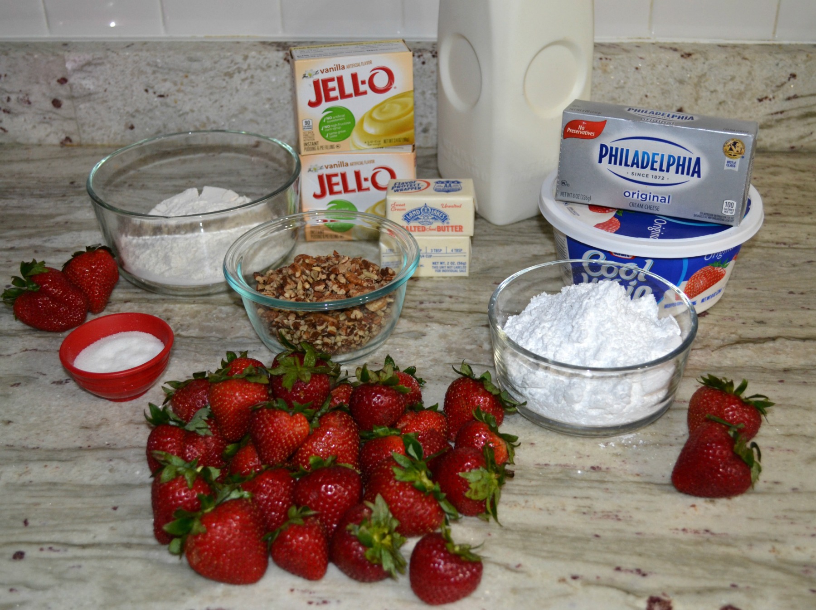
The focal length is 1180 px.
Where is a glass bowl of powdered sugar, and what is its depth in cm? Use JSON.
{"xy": [188, 204], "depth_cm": 92.2}
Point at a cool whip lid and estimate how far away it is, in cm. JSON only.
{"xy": [646, 227], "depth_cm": 81.3}
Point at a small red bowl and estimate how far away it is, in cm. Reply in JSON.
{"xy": [118, 378], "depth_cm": 76.2}
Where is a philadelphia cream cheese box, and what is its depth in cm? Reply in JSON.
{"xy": [655, 162], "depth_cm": 79.5}
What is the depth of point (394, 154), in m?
0.925
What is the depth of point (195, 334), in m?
0.849
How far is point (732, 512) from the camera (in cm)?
69.5
